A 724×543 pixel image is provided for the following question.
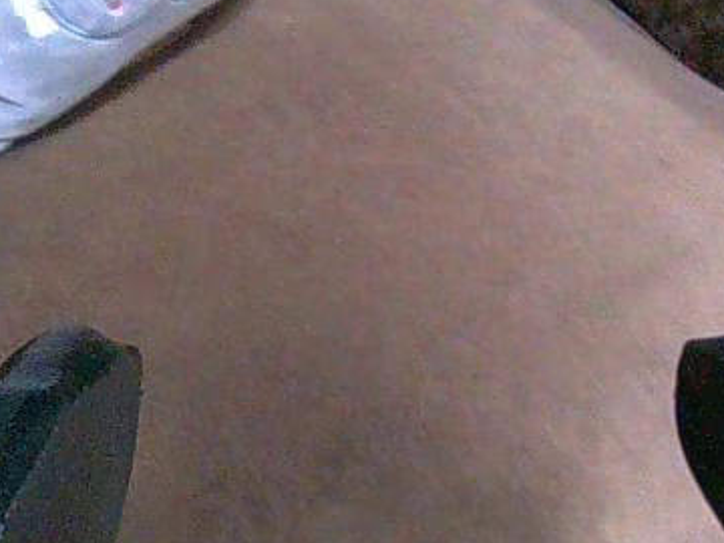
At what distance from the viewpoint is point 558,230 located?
392 mm

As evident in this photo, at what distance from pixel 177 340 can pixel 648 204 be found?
0.247 m

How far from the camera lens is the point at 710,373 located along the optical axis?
96 millimetres

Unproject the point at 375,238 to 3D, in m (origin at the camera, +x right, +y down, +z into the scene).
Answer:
(0.006, -0.015, 0.367)

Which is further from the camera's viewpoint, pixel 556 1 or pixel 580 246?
pixel 556 1

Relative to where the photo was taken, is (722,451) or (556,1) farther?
(556,1)

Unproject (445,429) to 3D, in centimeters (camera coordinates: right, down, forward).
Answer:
(3.4, 6.4, 32.8)

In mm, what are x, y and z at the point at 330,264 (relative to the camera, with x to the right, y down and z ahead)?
(-14, -3, 355)

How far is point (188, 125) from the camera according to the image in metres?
0.394

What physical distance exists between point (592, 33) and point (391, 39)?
0.443 ft

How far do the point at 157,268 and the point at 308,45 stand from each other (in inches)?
6.61

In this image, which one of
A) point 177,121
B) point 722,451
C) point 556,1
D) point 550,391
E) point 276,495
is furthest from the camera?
point 556,1

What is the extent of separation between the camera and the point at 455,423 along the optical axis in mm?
330

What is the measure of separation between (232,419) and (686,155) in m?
0.292

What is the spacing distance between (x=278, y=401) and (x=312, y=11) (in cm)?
24.5

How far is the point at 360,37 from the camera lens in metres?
0.453

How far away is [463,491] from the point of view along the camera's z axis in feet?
1.049

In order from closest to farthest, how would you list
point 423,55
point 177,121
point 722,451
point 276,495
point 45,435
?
point 45,435, point 722,451, point 276,495, point 177,121, point 423,55

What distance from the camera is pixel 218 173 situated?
1.234 ft

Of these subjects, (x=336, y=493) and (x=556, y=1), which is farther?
(x=556, y=1)

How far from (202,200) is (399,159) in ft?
0.323

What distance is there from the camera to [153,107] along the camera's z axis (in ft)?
1.312

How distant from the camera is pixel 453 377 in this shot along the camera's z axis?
1.113 feet
